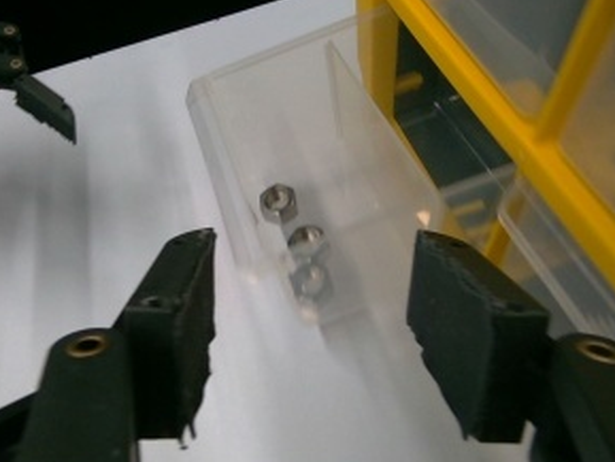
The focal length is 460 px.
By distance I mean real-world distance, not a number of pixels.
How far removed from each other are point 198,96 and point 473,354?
18.9 centimetres

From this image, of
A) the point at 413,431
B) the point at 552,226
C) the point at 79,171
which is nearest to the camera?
the point at 552,226

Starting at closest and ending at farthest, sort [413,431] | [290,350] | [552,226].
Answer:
[552,226], [413,431], [290,350]

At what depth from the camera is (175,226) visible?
12.28 inches

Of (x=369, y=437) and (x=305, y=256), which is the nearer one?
(x=305, y=256)

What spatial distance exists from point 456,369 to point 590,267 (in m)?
0.10

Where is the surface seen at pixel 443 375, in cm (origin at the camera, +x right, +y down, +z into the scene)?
(2.5, 2.7, 8.9)

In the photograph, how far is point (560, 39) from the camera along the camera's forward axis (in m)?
0.14

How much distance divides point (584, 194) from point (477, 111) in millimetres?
55

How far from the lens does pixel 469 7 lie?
183 millimetres

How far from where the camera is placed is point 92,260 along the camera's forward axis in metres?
0.30

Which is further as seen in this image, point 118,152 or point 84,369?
point 118,152

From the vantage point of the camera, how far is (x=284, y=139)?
284mm

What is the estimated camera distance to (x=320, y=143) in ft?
0.98

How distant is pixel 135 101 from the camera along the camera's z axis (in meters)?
0.39

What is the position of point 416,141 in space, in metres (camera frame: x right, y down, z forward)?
(0.068, -0.057, 0.301)

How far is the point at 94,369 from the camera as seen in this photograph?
0.197ft

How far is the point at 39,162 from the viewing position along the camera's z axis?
1.184 feet

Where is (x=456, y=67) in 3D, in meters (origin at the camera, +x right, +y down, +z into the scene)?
(0.060, -0.067, 0.194)

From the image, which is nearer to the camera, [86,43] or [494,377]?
[494,377]

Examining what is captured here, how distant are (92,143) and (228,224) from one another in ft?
0.81

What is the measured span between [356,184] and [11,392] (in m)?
0.25

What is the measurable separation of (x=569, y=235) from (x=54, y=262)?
0.983ft
